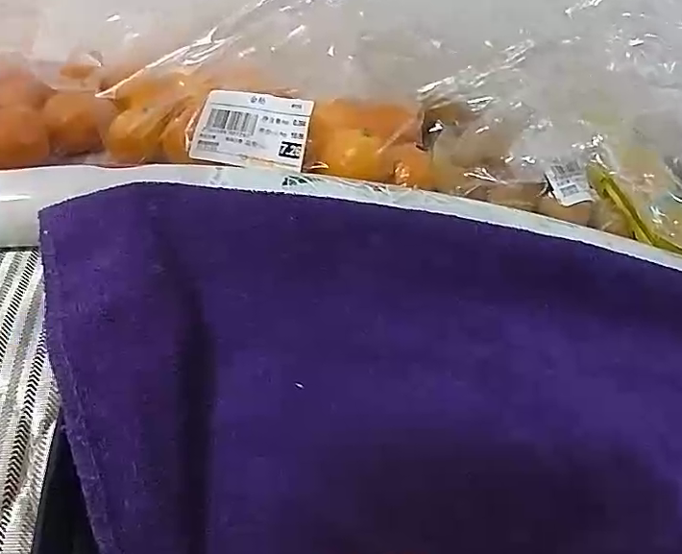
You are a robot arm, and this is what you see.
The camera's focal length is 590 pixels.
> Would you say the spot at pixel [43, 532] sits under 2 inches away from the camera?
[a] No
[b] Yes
[a]
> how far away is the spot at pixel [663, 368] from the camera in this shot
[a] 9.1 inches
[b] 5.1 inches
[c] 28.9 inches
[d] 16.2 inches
[a]
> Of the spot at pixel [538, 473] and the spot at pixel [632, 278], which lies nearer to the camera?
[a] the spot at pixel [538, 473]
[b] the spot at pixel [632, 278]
[a]
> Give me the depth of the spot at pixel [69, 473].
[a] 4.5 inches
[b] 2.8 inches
[a]
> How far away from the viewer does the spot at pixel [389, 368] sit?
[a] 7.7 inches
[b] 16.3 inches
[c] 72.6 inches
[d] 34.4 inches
[a]
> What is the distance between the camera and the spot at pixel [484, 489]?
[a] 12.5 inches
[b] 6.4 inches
[b]
